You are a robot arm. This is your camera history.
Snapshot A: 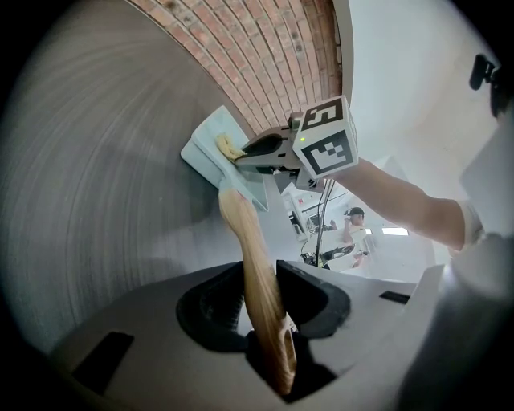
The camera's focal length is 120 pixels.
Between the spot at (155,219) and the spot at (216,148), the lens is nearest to the spot at (155,219).
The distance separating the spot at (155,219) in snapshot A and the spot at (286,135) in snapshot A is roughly 20.4 cm.
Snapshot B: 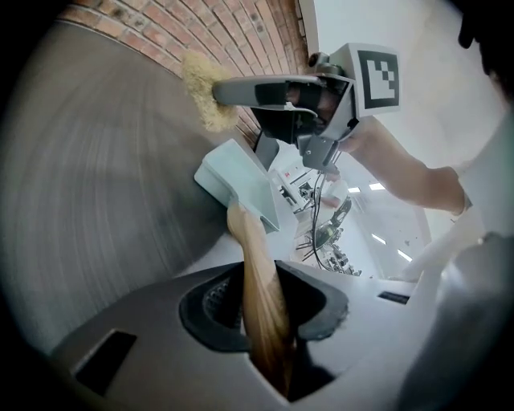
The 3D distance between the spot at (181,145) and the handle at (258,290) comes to 20.9 cm.
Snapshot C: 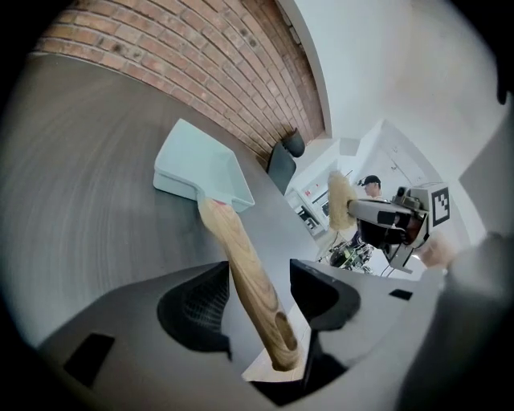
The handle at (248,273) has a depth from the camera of 7.3 cm.
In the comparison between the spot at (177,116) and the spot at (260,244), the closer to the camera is the spot at (260,244).
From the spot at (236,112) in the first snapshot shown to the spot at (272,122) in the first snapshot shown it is 31.0 cm.
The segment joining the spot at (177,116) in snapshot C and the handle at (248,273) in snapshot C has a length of 45.4 cm.
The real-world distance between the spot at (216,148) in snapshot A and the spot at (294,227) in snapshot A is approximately 124.9 cm.
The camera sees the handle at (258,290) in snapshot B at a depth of 7.2 cm.
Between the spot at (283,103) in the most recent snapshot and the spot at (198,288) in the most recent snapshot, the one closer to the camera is the spot at (198,288) in the most recent snapshot.
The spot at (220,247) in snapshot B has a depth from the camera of 12.4 cm.
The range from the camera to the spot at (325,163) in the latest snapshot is 130.3 cm.
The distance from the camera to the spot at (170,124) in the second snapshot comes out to 15.4 cm.
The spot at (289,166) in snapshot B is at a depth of 160.2 cm.
